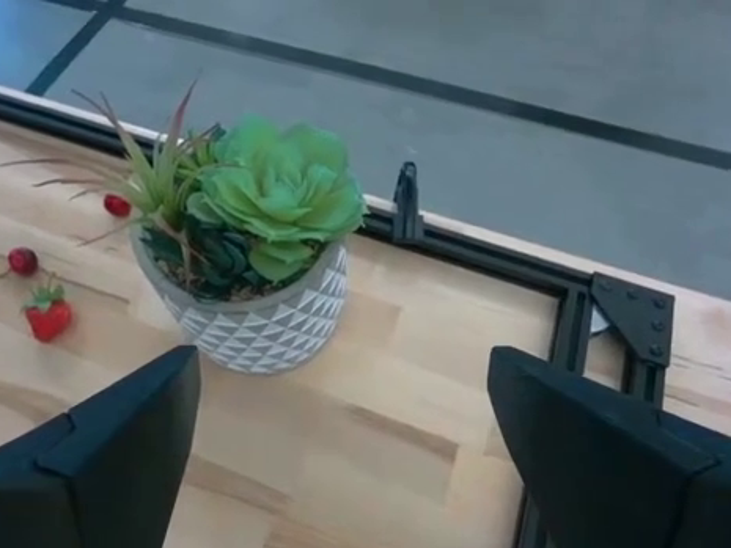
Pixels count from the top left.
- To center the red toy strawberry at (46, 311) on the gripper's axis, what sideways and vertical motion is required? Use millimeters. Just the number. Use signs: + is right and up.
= [-212, -103]
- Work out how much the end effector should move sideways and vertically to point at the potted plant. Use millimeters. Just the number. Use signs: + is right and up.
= [-46, 2]
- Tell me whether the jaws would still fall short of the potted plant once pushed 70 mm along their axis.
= Yes.
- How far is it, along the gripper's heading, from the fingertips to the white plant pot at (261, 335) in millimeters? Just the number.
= 182
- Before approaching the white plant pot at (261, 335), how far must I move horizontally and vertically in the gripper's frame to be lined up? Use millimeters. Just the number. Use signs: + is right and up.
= [-40, -84]
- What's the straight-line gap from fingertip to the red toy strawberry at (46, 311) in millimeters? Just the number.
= 351
